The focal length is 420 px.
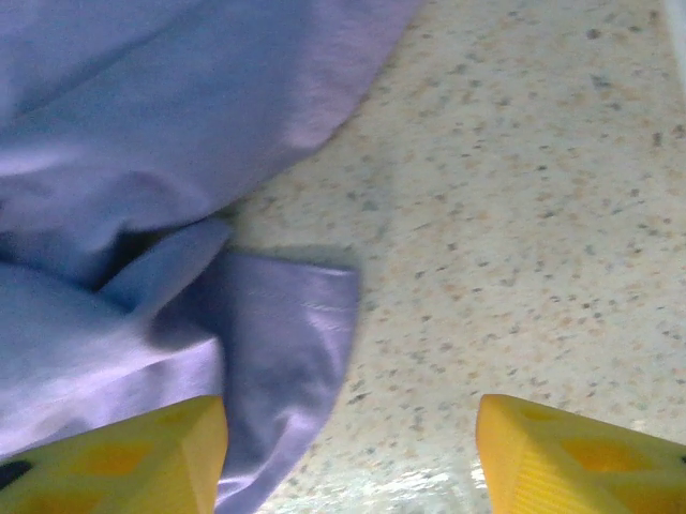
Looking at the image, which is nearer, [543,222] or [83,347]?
[83,347]

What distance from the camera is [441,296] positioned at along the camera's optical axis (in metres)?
0.145

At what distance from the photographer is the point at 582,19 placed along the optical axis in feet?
0.438

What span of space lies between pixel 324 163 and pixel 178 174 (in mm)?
49

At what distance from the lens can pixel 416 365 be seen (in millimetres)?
148

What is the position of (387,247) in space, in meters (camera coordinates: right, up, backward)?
(0.015, 0.005, -0.147)

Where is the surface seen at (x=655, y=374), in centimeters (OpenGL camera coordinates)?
(10.2, -3.7, -13.7)

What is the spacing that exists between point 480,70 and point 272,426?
0.147 m

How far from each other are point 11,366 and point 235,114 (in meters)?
0.093

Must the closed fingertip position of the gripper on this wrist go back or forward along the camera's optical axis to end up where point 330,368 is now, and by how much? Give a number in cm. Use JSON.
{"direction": "forward", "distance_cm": 6.0}

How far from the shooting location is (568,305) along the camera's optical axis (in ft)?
0.457

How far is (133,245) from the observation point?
0.137 metres

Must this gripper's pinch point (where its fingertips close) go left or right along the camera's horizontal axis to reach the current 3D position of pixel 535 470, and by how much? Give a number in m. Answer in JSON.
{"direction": "right", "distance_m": 0.029}

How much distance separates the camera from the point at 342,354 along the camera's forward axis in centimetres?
15.2

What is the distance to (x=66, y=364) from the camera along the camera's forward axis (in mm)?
109

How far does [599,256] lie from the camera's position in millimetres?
137

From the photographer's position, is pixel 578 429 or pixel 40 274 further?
pixel 40 274

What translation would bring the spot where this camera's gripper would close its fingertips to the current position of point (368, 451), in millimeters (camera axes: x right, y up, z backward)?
(7, -35, -60)

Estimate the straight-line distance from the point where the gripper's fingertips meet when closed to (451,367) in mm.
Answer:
64

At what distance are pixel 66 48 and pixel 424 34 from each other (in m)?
0.136

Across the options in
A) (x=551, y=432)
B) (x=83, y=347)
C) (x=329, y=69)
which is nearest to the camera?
(x=551, y=432)

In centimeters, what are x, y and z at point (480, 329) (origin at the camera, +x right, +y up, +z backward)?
(4.7, -2.3, -14.4)

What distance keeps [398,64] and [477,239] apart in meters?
0.066

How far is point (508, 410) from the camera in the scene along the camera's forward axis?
0.262ft

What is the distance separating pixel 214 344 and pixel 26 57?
0.450ft

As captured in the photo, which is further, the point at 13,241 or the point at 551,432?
the point at 13,241

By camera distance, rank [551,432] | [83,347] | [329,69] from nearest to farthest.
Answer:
[551,432]
[83,347]
[329,69]
